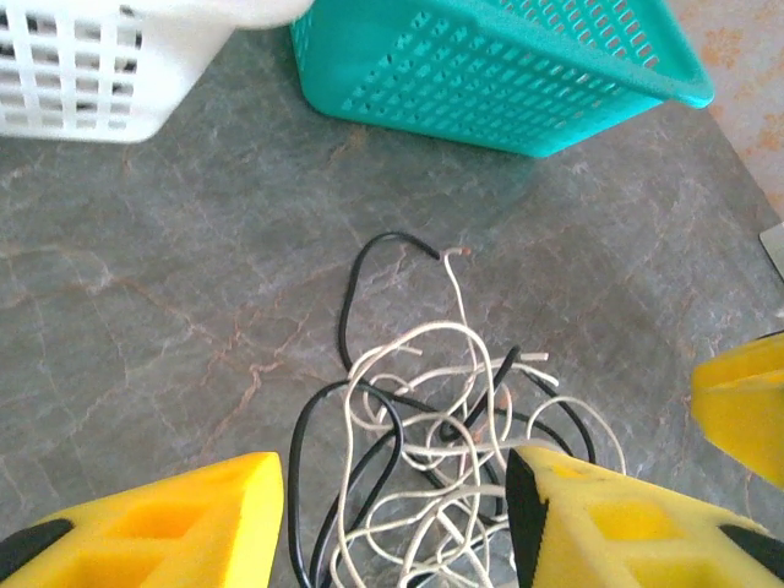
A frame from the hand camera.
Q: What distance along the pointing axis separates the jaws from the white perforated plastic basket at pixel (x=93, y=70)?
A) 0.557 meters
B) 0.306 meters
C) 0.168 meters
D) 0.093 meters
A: D)
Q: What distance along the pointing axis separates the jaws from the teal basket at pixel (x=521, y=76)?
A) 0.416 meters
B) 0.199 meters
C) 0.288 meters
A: B)
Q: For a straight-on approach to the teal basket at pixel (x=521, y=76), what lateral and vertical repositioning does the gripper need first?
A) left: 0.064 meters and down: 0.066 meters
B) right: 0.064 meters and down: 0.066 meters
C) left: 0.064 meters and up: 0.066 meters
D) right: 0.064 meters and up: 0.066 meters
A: D)
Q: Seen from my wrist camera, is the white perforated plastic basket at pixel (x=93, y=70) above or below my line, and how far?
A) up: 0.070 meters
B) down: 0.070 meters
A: A)
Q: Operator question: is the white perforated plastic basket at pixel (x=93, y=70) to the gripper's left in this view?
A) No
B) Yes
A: B)
